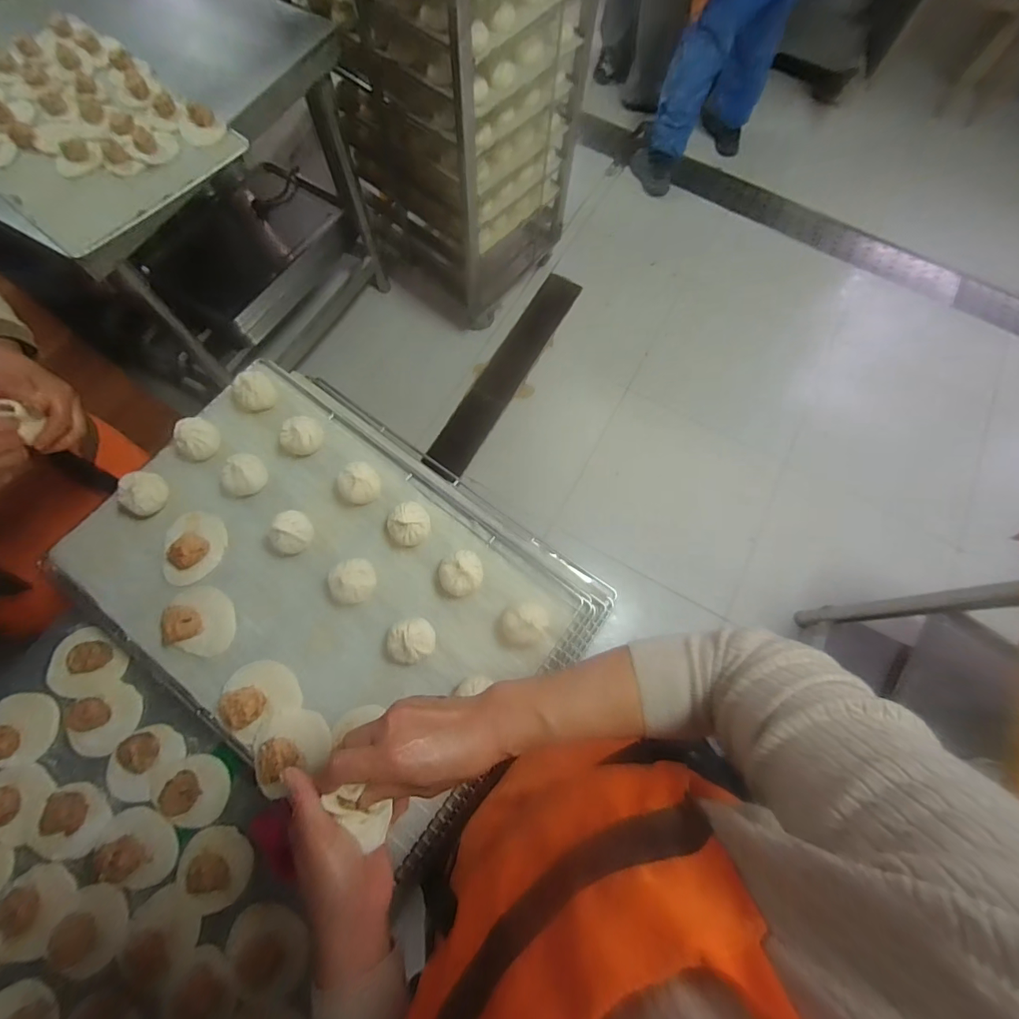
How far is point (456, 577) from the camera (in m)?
0.574
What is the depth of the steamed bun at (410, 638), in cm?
56.2
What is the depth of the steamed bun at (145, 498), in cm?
60.9
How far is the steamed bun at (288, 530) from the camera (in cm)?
60.2
